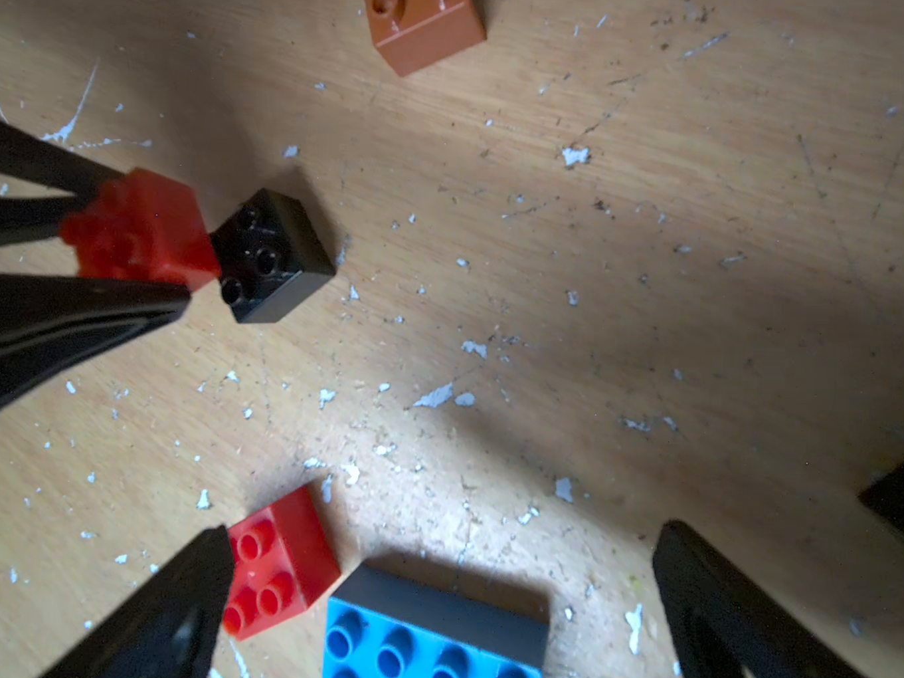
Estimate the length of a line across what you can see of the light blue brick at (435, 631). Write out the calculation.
Physical size ≈ 6.3 cm
Edge pixels: (327, 631), (547, 631)
Size in the image = 547 - 327 = 220 px
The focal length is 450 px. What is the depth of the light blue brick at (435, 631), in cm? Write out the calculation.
Distance from the camera = focal length · physical size / size in the image = 450 · 6.3 / 220 = 12.9 cm
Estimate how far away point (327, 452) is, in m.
0.157
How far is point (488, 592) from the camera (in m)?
0.136
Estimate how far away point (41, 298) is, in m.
0.101
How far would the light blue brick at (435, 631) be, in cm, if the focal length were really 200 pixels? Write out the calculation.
Distance from the camera = focal length · physical size / size in the image = 200 · 6.3 / 220 = 5.7 cm
